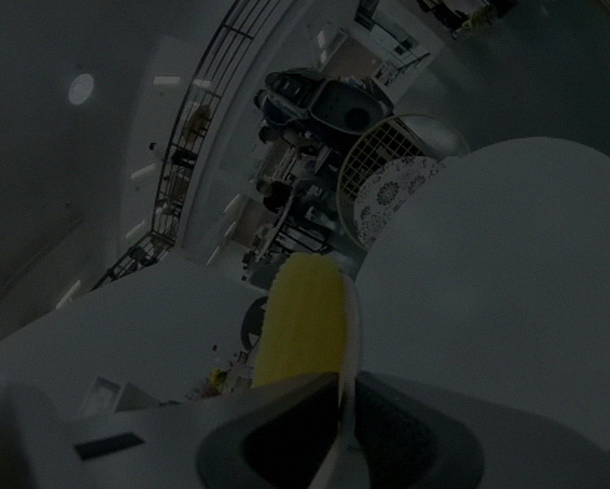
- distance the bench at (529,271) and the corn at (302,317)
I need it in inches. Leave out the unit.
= 9
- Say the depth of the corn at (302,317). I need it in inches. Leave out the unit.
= 5
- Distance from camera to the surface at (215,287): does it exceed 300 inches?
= No
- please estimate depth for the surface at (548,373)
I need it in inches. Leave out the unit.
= 4
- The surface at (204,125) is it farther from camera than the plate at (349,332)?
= Yes
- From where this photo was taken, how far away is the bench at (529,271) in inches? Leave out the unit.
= 6
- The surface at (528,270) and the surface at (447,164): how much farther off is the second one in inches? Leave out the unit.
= 19
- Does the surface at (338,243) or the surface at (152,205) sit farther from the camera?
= surface at (152,205)
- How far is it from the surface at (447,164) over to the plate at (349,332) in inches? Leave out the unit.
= 30
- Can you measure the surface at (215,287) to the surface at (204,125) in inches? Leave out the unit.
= 144
